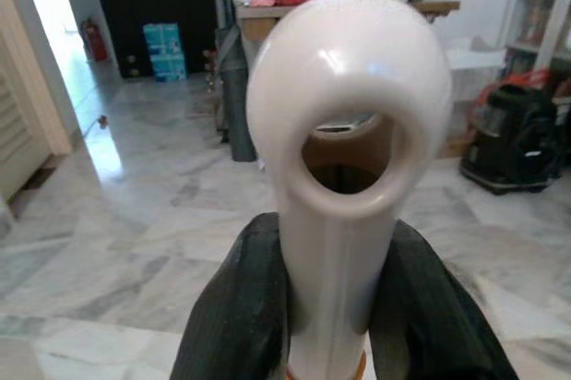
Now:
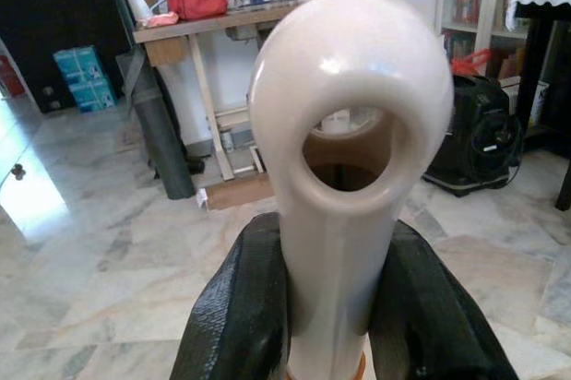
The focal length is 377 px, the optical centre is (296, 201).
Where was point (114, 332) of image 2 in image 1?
[184, 250]
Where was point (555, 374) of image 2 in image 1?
[559, 337]
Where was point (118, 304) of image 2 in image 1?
[187, 231]
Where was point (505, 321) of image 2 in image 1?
[520, 293]
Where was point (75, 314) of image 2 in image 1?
[152, 232]
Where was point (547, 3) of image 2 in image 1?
out of view
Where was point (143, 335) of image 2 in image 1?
[208, 256]
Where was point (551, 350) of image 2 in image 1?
[559, 321]
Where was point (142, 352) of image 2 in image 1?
[206, 268]
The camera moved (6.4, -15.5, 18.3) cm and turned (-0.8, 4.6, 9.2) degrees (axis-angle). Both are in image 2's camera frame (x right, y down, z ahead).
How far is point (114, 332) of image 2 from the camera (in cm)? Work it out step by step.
Match in image 1: (184, 250)
Lens distortion: small
Without the rotation = (184, 250) rotated by (0.8, -4.6, -9.2) degrees = (160, 266)
Parallax in y = 266 − 332 = -66 px
Pixels from centre = 266 − 201 = 65 px
Depth = (focal length × move down − pixels from centre × move ahead) ÷ parallax = (377 × (-15.5) − 65 × 18.3) ÷ (-66) = (-5843.5 − 1189.5) ÷ (-66) = -7033 ÷ (-66) = 106.6 cm
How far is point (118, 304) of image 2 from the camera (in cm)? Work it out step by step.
Match in image 1: (187, 231)
Lens distortion: small
Without the rotation = (187, 231) rotated by (0.8, -4.6, -9.2) degrees = (160, 246)
Parallax in y = 246 − 304 = -58 px
Pixels from centre = 246 − 201 = 45 px
Depth = (focal length × move down − pixels from centre × move ahead) ÷ parallax = (377 × (-15.5) − 45 × 18.3) ÷ (-58) = (-5843.5 − 823.5) ÷ (-58) = -6667 ÷ (-58) = 114.9 cm
